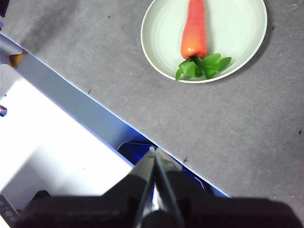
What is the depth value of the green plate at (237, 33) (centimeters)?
34.6 cm

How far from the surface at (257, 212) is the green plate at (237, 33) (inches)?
13.6 in

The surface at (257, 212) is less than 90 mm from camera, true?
yep

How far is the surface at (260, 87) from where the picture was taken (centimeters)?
32.1 cm

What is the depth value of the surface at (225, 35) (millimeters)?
351 mm

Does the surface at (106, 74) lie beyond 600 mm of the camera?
nope

